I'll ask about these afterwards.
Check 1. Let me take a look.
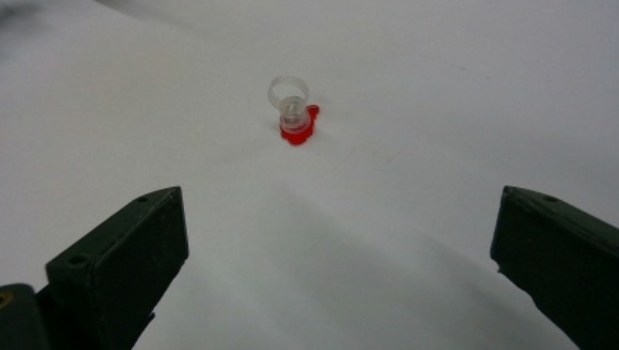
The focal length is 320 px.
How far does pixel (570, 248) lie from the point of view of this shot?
Roughly 6.3 cm.
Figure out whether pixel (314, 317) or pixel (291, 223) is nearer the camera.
Pixel (314, 317) is the nearer one.
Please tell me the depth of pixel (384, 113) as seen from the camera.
16.8 cm from the camera.
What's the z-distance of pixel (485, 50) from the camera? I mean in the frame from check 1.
About 18.0 cm from the camera.
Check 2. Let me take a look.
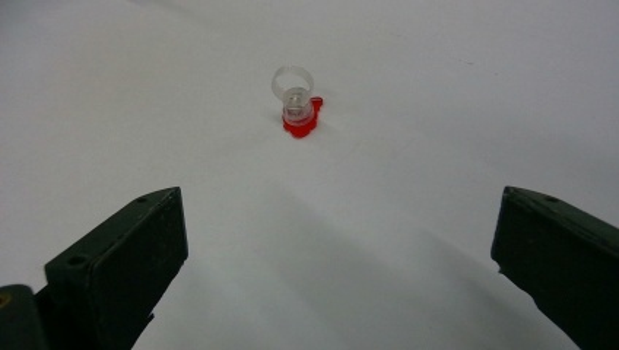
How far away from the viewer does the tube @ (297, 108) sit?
The depth is 15.9 cm.
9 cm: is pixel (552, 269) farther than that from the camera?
No.
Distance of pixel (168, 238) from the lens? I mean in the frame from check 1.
That's 8.0 cm.
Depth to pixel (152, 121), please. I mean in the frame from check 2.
Pixel (152, 121) sits about 19.1 cm away.
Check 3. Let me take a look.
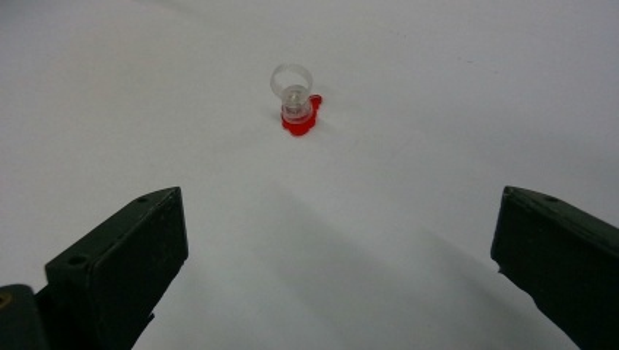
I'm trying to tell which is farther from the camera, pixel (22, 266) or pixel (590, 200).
Pixel (22, 266) is further.
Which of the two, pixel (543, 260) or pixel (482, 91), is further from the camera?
pixel (482, 91)
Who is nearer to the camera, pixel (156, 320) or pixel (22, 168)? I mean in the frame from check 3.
The closer one is pixel (156, 320).
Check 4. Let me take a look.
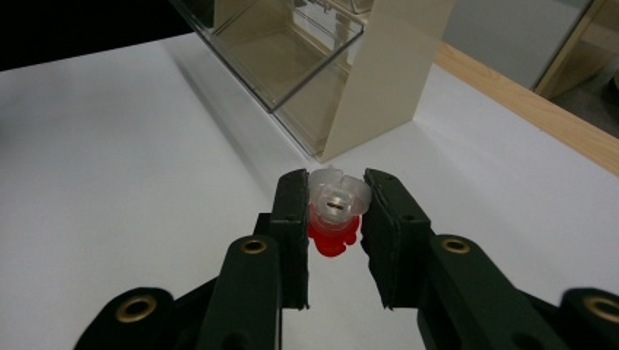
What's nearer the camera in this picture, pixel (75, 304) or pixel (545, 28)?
Pixel (75, 304) is the nearer one.
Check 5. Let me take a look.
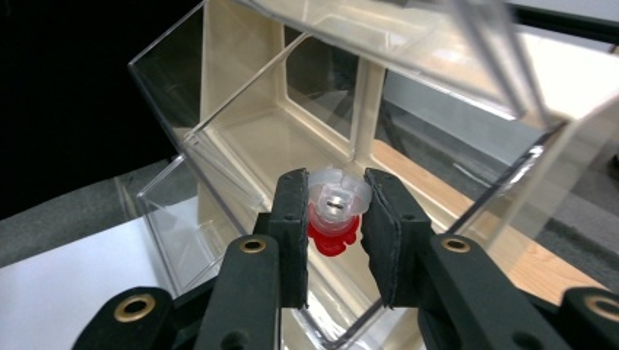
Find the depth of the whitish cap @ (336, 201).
That's 8.6 cm.
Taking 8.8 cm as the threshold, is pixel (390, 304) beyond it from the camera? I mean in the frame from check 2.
Yes.
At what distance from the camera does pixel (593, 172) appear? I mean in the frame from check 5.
It's roughly 141.1 cm from the lens.
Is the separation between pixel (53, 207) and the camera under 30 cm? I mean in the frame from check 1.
Yes.
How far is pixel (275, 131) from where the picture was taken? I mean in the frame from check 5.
Roughly 31.6 cm.
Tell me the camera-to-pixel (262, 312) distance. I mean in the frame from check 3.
Maybe 11.7 cm.
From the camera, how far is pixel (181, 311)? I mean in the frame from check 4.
It's about 6.1 cm away.
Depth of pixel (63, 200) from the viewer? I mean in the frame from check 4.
It's roughly 27.3 cm from the lens.
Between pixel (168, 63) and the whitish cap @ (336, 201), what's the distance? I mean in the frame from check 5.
That's roughly 24.2 cm.
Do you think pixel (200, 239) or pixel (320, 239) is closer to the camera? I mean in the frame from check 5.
That would be pixel (320, 239).
